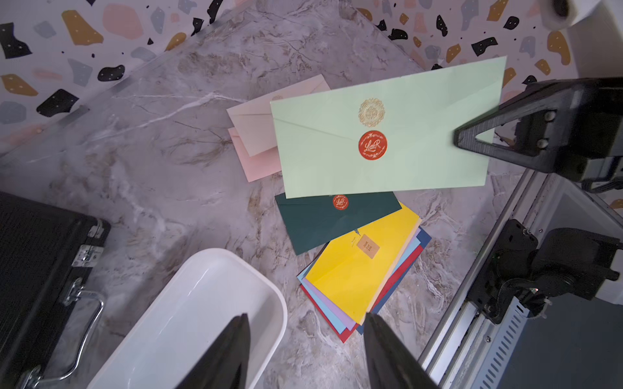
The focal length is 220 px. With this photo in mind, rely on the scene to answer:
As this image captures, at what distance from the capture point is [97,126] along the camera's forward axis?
38.8 centimetres

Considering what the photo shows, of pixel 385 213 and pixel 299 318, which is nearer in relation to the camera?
pixel 299 318

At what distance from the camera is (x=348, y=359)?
35.8 centimetres

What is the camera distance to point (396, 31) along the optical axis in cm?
58.0

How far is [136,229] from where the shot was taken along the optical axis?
1.169ft

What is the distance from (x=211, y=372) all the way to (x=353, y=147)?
0.213m

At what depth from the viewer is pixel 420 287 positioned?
406 mm

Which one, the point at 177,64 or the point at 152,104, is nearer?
the point at 152,104

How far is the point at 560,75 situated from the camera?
1.451 ft

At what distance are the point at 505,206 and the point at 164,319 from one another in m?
0.685

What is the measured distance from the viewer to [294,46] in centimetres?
49.9

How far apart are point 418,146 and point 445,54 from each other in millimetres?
492

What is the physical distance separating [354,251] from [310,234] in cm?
8.5

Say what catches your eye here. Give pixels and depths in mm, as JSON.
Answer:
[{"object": "red round seal", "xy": [372, 145], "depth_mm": 230}]

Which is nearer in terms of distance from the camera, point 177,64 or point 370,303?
point 370,303

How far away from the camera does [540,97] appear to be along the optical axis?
0.586 feet

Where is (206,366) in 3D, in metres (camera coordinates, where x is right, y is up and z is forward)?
(-0.031, -0.047, 0.066)

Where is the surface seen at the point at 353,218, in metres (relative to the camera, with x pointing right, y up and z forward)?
(0.087, -0.028, 0.413)
